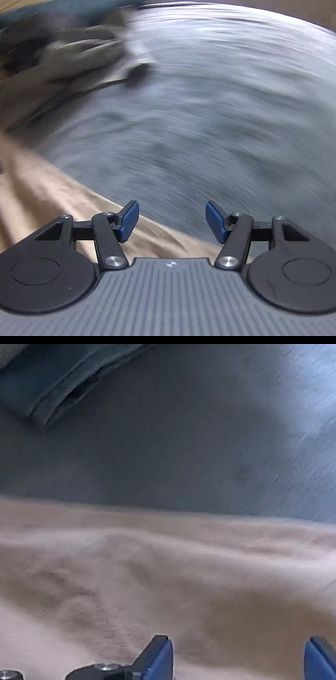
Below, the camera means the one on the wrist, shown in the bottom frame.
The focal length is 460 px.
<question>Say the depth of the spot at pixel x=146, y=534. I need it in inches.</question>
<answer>8.3 in</answer>
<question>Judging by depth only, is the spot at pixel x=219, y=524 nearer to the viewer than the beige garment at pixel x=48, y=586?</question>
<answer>Nope</answer>
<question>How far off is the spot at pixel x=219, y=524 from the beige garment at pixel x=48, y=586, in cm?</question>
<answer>8.5 cm</answer>
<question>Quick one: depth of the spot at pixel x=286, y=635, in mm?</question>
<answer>181 mm</answer>
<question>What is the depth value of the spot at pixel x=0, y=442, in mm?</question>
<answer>247 mm</answer>
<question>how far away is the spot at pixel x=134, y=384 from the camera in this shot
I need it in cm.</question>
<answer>27.6 cm</answer>
